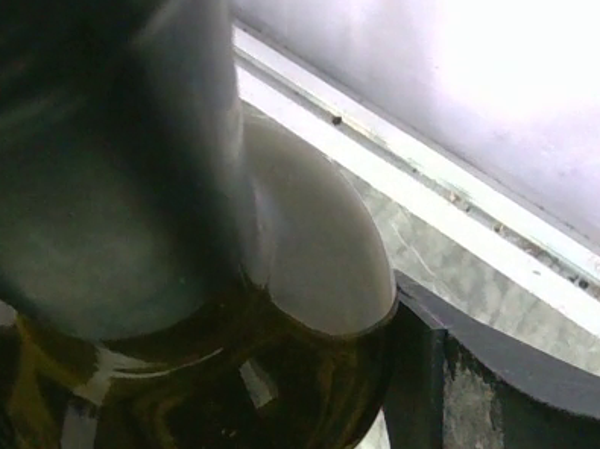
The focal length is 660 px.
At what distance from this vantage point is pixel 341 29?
0.33 m

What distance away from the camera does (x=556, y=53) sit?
260 millimetres

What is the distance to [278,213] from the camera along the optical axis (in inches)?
4.37

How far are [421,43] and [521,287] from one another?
11.8 centimetres

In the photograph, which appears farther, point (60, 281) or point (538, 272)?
point (538, 272)

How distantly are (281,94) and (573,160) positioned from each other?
14.1 centimetres

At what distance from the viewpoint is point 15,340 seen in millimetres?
95

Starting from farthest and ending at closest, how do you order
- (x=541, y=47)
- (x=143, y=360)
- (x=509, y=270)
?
(x=509, y=270)
(x=541, y=47)
(x=143, y=360)

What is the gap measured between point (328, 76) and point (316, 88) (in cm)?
2.8

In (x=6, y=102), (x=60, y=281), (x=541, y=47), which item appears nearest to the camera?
(x=6, y=102)

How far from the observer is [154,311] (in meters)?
0.08

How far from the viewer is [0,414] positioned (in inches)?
3.87

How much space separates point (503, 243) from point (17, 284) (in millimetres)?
278

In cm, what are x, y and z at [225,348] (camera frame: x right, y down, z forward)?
(-1.1, 1.8, 9.7)

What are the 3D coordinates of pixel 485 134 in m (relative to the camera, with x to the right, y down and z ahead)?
(0.089, -0.044, 0.333)

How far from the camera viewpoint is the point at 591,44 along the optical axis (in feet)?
0.81

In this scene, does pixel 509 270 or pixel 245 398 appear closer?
pixel 245 398

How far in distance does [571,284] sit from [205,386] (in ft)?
0.82

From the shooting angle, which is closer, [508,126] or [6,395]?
[6,395]

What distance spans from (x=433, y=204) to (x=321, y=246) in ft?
0.71

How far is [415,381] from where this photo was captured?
0.12m

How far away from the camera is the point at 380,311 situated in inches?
4.42

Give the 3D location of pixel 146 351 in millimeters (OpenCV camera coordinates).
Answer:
(-22, 18, 93)
